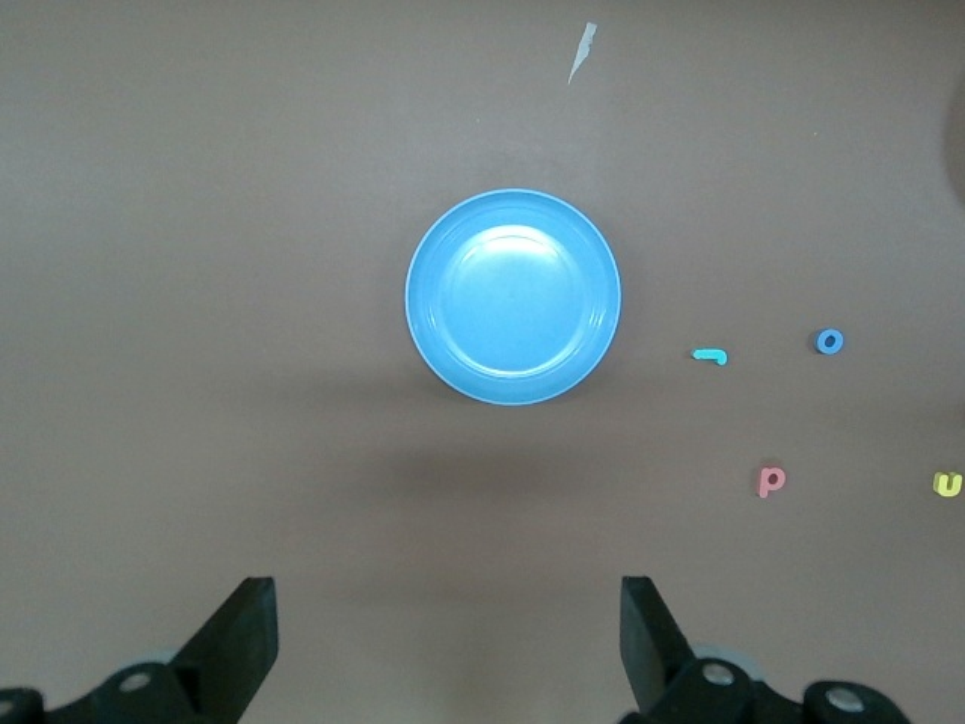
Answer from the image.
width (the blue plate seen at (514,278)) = 20 cm
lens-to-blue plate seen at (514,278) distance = 55 cm
